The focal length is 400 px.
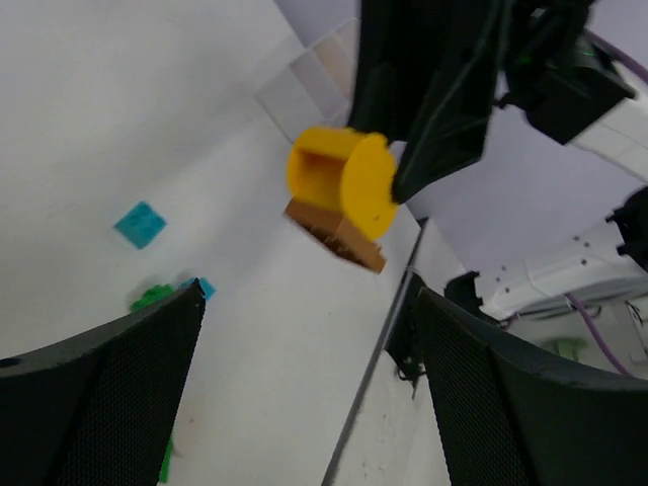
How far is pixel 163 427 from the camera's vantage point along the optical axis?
11.6cm

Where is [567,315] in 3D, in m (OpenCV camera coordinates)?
(0.616, 0.176, 0.987)

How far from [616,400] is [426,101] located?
18.0 cm

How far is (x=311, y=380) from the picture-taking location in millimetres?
478

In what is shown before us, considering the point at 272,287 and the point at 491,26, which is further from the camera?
the point at 272,287

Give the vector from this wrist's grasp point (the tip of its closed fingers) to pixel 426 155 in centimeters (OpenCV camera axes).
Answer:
(6.1, -6.5, 5.8)

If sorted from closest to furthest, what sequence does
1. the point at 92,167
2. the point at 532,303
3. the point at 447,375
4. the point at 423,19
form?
the point at 447,375, the point at 423,19, the point at 92,167, the point at 532,303

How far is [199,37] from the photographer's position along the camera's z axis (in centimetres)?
52.6

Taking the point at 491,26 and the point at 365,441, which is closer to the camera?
the point at 491,26

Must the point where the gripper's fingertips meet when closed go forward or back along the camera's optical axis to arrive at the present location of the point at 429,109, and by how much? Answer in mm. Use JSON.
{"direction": "forward", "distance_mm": 50}

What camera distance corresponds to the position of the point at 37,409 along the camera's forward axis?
66mm

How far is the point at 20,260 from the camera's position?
296 millimetres

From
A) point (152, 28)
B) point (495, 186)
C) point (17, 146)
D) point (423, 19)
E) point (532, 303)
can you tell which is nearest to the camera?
point (423, 19)

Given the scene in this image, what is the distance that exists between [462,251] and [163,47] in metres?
0.718

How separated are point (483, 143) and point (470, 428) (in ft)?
0.603

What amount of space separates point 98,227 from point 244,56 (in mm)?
368

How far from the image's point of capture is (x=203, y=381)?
0.374m

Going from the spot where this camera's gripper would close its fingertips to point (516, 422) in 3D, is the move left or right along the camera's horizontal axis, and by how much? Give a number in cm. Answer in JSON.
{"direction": "right", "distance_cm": 4.1}

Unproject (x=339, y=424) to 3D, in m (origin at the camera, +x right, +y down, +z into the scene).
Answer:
(0.021, 0.222, 0.488)

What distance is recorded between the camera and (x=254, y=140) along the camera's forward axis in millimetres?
543

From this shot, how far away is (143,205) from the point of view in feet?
1.198

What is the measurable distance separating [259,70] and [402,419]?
22.34 inches

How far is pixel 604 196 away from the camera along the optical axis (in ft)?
2.379

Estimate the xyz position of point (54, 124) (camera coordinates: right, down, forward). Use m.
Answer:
(-0.238, -0.108, 0.347)

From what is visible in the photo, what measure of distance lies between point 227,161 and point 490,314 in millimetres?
417

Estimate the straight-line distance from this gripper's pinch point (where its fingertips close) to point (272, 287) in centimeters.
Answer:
33.6

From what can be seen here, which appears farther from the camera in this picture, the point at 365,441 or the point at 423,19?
the point at 365,441
